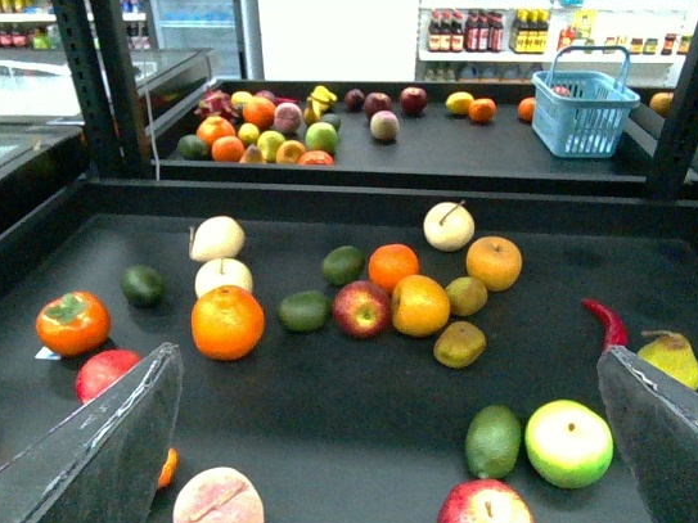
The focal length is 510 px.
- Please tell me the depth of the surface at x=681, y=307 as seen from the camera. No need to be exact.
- 31 inches
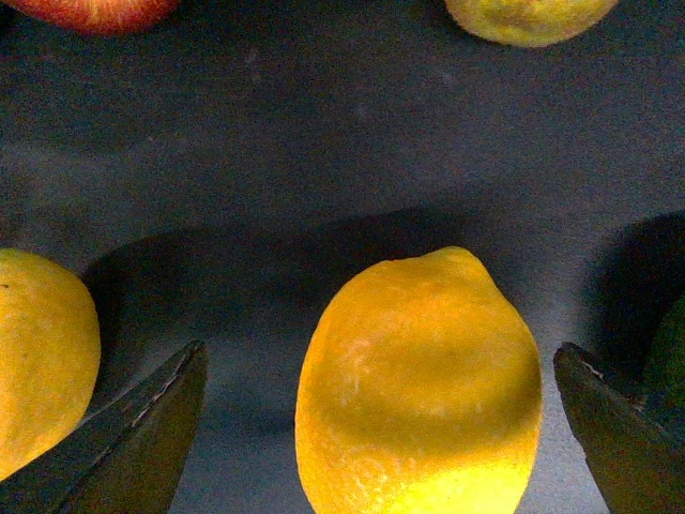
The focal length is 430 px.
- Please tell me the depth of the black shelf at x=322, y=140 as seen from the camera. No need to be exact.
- 6 inches
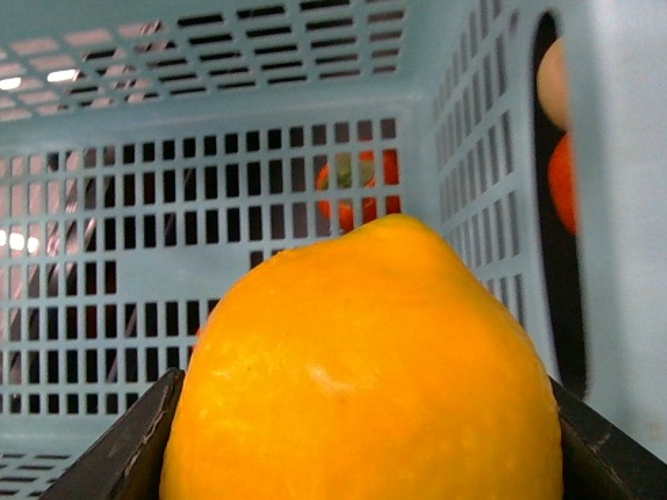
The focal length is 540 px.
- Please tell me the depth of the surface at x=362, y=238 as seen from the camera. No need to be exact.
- 4 inches
